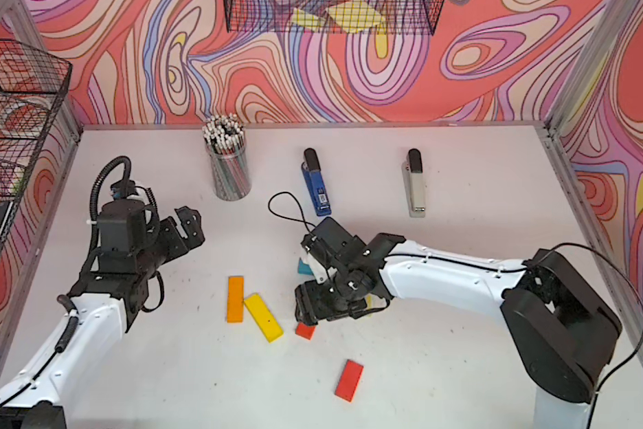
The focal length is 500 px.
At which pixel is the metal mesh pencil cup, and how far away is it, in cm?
(225, 136), 95.7 cm
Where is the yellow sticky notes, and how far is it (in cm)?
(357, 16), 92.9 cm
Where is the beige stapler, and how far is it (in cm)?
(411, 170), 108.8 cm
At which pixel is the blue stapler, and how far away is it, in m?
(312, 166), 1.093 m
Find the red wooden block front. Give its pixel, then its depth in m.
(345, 388), 0.838 m
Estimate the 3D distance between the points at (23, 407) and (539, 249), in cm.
51.9
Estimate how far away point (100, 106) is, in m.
1.220
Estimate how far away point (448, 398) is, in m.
0.835
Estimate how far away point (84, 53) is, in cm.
110.9
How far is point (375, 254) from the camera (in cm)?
68.2
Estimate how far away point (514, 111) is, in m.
1.253
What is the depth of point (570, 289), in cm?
50.9
